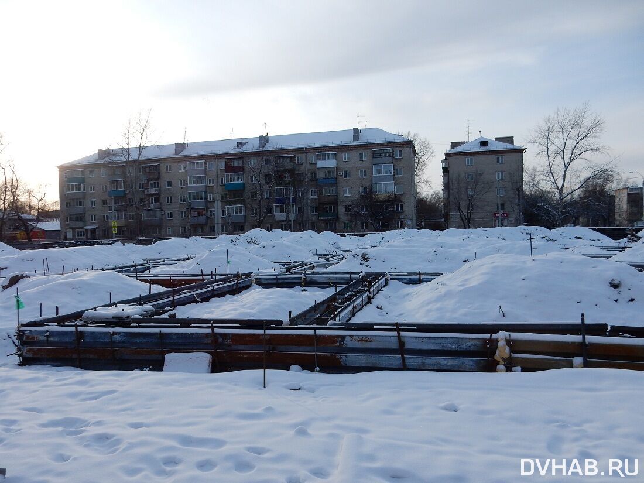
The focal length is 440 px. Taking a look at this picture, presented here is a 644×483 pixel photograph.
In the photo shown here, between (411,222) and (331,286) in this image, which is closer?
(331,286)

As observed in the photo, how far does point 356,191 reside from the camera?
53.8 meters

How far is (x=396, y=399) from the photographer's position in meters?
5.06

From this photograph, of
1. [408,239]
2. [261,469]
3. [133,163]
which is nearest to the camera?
[261,469]

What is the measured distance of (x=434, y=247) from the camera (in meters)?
22.5

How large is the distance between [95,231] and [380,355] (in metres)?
64.9

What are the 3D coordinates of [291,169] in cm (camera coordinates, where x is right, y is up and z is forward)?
(-376, 898, 5534)

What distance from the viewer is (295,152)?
55.6 meters

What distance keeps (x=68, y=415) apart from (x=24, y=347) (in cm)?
316

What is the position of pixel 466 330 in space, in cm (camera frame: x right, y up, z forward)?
(228, -140, 700)

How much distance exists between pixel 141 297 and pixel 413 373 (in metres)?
7.29

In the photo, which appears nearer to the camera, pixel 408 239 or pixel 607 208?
pixel 408 239

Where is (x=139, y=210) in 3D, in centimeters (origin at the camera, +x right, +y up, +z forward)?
(-2230, 378, 5412)

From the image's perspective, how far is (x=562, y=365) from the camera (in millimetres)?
5707

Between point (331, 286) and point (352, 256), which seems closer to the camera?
point (331, 286)

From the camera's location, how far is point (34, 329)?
23.5 feet

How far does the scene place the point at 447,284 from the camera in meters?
11.1

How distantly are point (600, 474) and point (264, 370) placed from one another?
3.67 metres

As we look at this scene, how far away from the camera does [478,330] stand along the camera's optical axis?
6965mm

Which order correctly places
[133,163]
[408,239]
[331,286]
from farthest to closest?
[133,163] → [408,239] → [331,286]

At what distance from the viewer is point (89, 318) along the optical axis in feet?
26.1

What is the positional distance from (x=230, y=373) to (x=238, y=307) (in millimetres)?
4874

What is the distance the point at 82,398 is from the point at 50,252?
2071 centimetres
